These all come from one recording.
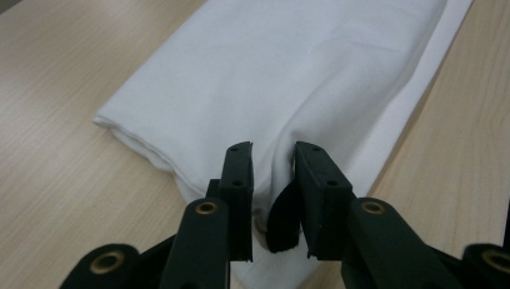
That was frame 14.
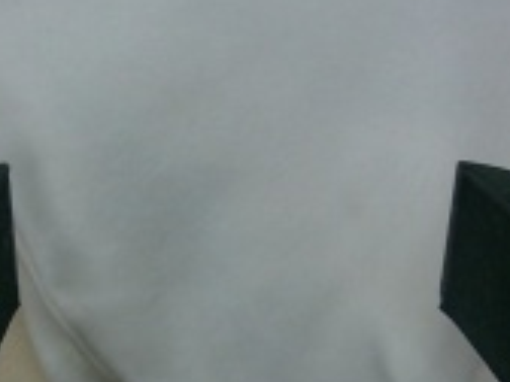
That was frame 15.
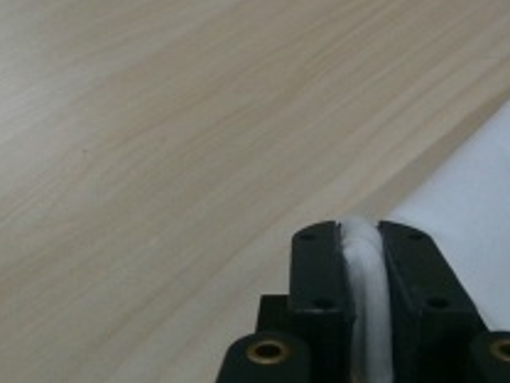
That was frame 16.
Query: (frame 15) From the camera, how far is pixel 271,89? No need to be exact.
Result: 174 mm
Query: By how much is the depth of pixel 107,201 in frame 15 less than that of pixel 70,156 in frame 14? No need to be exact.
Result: 72 mm
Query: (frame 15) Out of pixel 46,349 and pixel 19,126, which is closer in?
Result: Pixel 46,349
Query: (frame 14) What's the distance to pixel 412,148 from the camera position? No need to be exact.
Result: 186 mm
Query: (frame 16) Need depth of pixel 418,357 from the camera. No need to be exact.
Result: 75 mm
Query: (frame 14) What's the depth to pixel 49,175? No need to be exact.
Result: 215 mm
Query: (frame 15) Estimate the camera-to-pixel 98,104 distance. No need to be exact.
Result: 168 mm
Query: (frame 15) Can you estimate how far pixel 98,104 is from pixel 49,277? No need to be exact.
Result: 48 mm
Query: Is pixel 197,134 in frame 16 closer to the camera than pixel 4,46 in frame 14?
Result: Yep
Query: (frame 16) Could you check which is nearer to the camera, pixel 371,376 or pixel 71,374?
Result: Pixel 371,376
